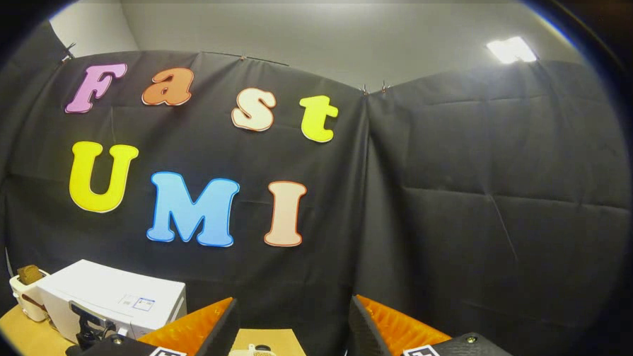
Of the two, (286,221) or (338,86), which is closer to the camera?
(286,221)

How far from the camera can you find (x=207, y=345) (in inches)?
2.68

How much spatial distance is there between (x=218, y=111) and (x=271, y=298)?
0.929 meters

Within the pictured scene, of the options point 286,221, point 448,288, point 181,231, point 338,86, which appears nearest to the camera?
point 448,288

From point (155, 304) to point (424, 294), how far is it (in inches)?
33.74

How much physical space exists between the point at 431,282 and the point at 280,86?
3.771 feet

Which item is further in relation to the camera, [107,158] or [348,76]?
[348,76]

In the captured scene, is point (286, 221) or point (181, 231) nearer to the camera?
point (181, 231)

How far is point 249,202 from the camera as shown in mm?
860

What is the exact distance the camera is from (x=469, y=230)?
0.611 meters

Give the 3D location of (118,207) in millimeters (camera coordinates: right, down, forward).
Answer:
(-750, 99, 615)

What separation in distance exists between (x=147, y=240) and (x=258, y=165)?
1.865 ft

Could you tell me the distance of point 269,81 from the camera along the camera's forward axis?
3.330 ft

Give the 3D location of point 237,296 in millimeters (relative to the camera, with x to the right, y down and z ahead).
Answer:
(-311, 531, 752)

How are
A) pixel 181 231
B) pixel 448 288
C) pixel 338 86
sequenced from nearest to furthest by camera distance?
1. pixel 448 288
2. pixel 181 231
3. pixel 338 86

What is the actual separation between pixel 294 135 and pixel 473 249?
0.878 metres

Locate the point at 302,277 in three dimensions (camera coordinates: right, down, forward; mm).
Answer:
(-53, 479, 879)

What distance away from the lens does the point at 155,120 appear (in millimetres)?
737

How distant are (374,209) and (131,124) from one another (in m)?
1.111

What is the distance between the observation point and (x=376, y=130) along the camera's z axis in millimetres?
1100

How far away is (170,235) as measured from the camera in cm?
69.6

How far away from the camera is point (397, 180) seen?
914mm

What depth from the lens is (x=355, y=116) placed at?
3.859 ft
